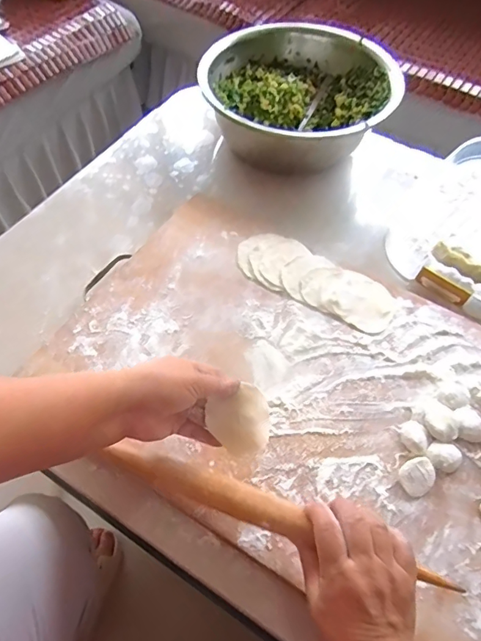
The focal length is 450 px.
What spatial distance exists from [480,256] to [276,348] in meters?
0.319

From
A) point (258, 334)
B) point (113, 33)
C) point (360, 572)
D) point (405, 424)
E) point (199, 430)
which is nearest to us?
point (360, 572)

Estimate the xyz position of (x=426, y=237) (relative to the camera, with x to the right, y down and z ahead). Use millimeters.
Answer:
(246, -106, 648)

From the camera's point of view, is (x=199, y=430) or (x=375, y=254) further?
(x=375, y=254)

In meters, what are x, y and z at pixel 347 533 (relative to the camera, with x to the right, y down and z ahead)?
(0.078, 0.157, 0.320)

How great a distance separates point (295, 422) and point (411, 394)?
12.6 centimetres

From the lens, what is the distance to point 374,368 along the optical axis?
49.7cm

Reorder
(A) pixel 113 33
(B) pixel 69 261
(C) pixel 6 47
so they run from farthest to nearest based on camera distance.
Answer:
(A) pixel 113 33
(C) pixel 6 47
(B) pixel 69 261

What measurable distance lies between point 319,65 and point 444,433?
1.992 feet

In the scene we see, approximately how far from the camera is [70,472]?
1.385 feet

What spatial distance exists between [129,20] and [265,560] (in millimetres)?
1243

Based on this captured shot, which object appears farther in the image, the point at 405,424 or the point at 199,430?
the point at 405,424

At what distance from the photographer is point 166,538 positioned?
39.9 centimetres

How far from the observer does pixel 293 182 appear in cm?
69.6

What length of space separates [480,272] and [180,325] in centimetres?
38.0

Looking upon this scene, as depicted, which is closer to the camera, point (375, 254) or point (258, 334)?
point (258, 334)

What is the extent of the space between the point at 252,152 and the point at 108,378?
457 millimetres

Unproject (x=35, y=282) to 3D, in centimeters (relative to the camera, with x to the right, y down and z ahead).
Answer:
(-26.0, -4.6, 56.2)

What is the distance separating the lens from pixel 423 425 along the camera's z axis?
1.483 ft

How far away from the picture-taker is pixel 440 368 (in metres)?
0.498

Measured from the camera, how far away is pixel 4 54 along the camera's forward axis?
3.220ft

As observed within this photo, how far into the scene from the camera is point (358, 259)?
62.8 centimetres

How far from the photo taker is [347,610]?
0.299m
